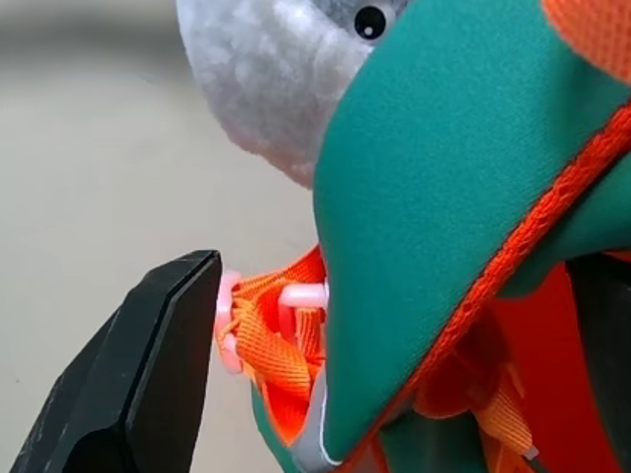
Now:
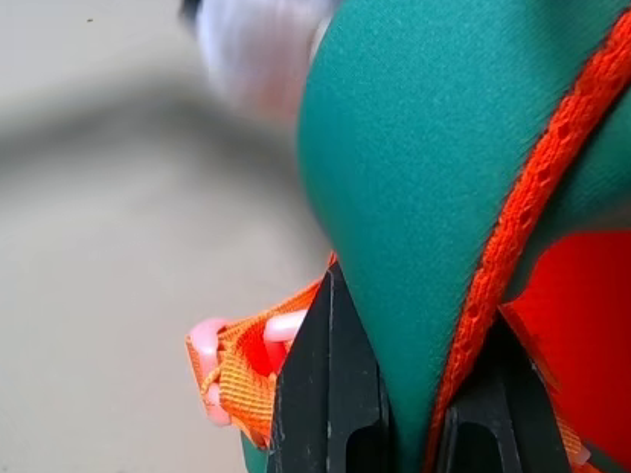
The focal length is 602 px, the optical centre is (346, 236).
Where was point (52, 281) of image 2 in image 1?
[62, 214]
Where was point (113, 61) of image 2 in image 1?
out of view
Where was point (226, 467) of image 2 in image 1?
[221, 400]
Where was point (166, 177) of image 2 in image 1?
[176, 120]
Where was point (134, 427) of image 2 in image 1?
hidden
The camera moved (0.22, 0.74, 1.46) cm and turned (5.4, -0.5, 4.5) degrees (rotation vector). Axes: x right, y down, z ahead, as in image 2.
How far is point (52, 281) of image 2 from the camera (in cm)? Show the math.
Match in image 1: (62, 214)
Lens distortion: small
Without the rotation = (62, 214) rotated by (-5.4, 0.5, -4.5) degrees = (69, 293)
Shift in x = 69 - 52 = 17 px
Pixels from centre = 69 - 346 = -277 px
Depth = (focal length · move right - pixels from centre · move ahead) / shift = (602 · 0.22 - (-277) · 1.46) / 17 = (132.44 - (-404.42)) / 17 = 536.86 / 17 = 31.6 cm
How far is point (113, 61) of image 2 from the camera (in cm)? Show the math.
Match in image 1: out of view, so can't triangulate
Depth ≈ 48.3 cm
